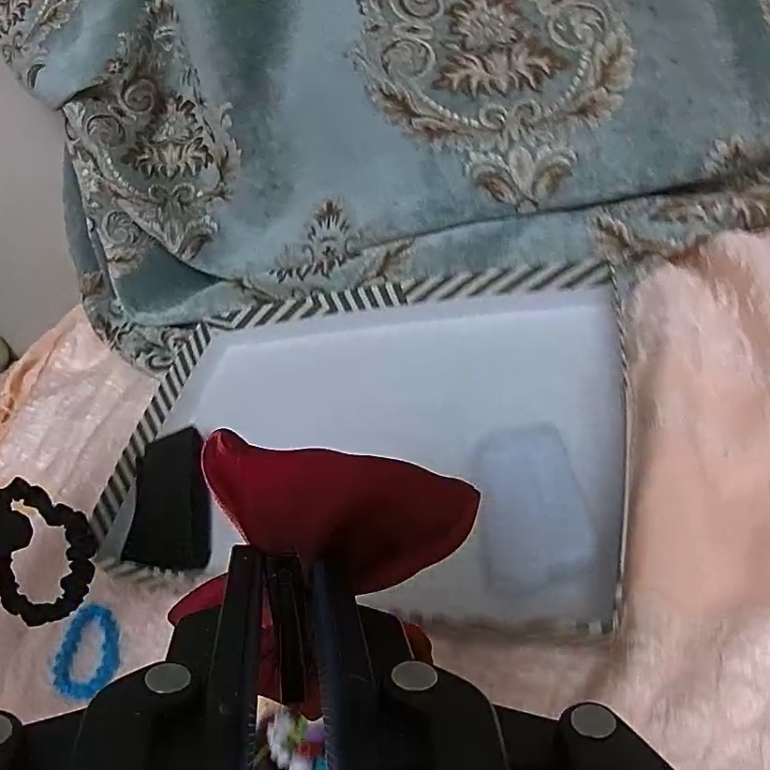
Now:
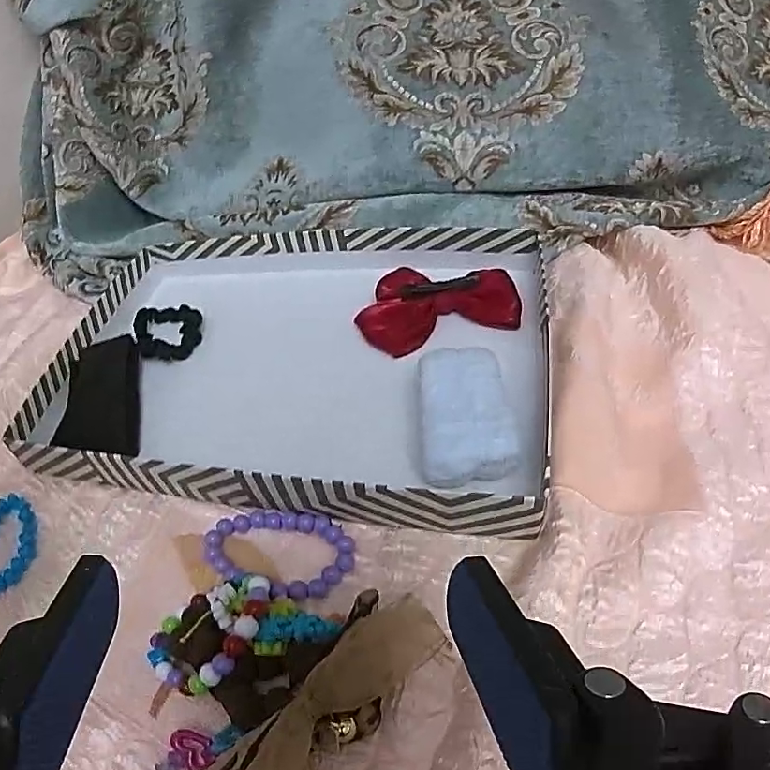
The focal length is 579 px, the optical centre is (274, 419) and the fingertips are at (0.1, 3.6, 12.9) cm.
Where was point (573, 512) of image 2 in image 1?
[649, 621]
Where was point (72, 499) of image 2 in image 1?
[150, 607]
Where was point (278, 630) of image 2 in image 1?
out of view
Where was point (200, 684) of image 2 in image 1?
out of view
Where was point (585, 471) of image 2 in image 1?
[667, 562]
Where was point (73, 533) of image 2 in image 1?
[151, 642]
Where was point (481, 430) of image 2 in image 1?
[550, 529]
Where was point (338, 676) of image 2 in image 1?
out of view
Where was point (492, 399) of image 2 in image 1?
[561, 489]
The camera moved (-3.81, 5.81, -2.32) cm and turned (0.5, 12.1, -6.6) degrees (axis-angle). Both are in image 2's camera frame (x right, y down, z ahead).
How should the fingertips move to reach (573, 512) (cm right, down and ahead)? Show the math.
Same point in image 1: (649, 621)
Lens distortion: too large to triangulate
Depth by eye ~ 24.5 cm
Right of the camera ~ 14.1 cm
Down from the camera ~ 4.4 cm
Offset = (right, down, depth) - fingertips = (14.1, 4.4, 24.5) - (0.1, 3.6, 12.9) = (14.0, 0.8, 11.6) cm
Between the fingers? no
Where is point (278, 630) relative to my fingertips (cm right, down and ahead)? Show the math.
Same point in image 1: out of view, so can't triangulate
Depth by eye ~ 22.2 cm
Right of the camera ~ 0.2 cm
Down from the camera ~ 8.5 cm
Offset = (right, down, depth) - fingertips = (0.2, 8.5, 22.2) - (0.1, 3.6, 12.9) = (0.1, 4.9, 9.3) cm
Between the fingers? no
